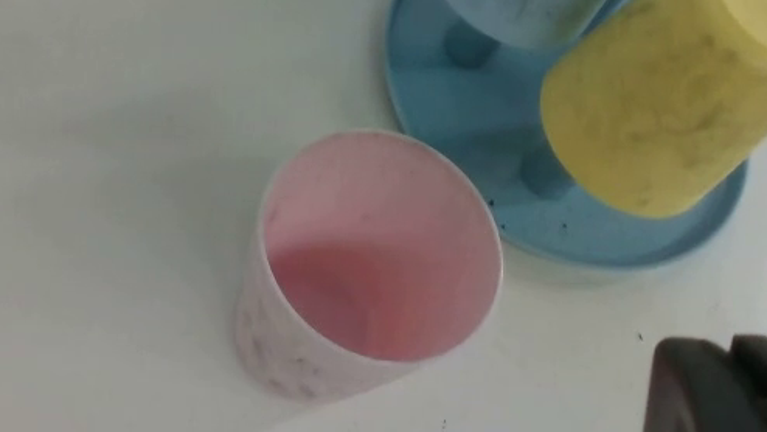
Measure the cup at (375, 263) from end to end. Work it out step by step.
Real size ≈ 8.7 cm
Edge pixels: (347, 395), (403, 137)
Apparent size = sqrt((403 - 347)^2 + (395 - 137)^2) = 264 px
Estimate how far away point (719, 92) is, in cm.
30.7
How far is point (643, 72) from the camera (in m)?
0.32
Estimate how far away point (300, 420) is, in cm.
35.0
